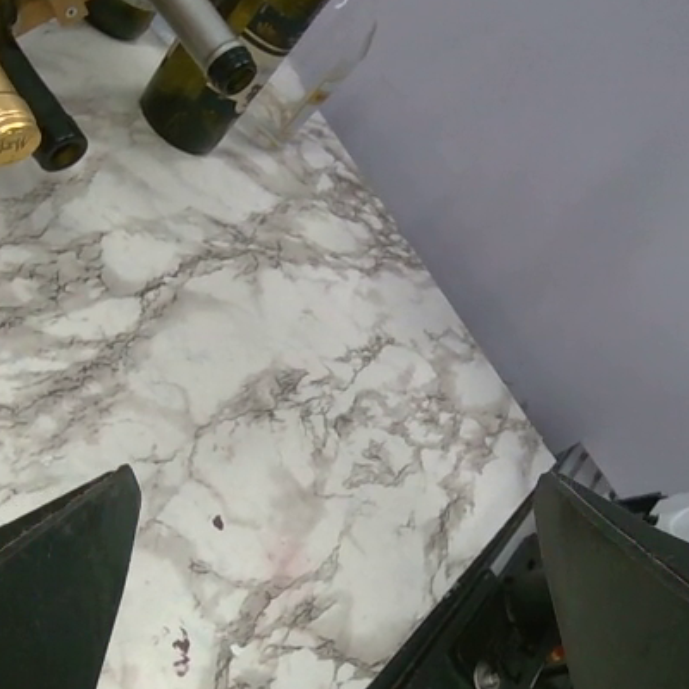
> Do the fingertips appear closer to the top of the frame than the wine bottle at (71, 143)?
No.
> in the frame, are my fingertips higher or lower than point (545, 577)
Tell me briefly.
The fingertips are higher in the frame.
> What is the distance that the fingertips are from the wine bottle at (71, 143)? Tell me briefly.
Looks like 0.310 m.
